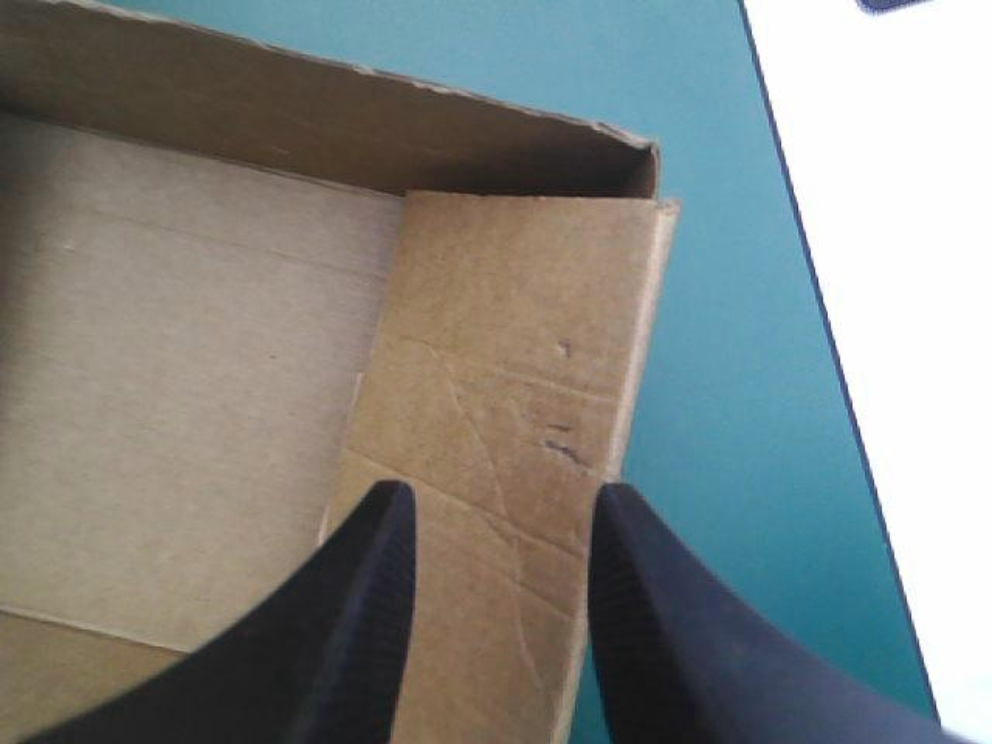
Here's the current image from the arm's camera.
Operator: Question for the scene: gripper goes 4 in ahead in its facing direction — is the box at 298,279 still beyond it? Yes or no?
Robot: yes
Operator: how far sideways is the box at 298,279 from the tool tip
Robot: left by 0.075 m
